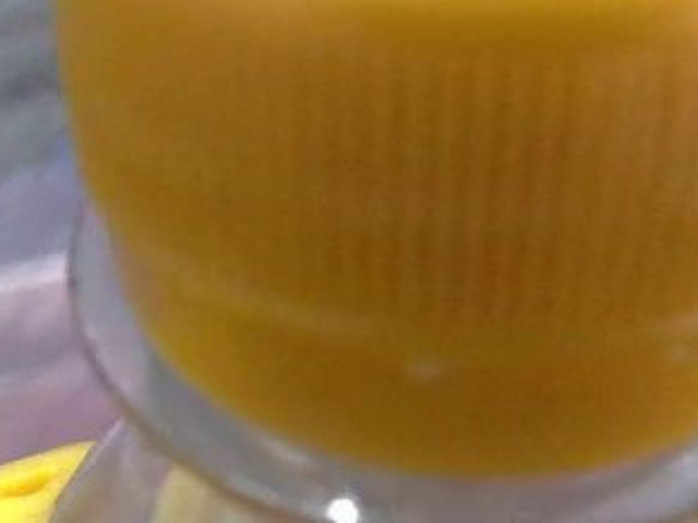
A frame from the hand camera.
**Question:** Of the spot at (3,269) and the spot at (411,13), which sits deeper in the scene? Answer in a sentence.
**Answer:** Comparing the spot at (411,13) and the spot at (3,269), the more distant object is the spot at (3,269).

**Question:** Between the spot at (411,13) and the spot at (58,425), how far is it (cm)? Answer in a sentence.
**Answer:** The 3D distance between the spot at (58,425) and the spot at (411,13) comes to 25.5 cm.

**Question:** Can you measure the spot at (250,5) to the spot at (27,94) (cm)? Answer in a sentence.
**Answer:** The spot at (250,5) and the spot at (27,94) are 58.6 cm apart.

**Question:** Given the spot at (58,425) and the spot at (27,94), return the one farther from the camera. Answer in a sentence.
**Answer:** Of the spot at (58,425) and the spot at (27,94), the one sitting further away is the spot at (27,94).

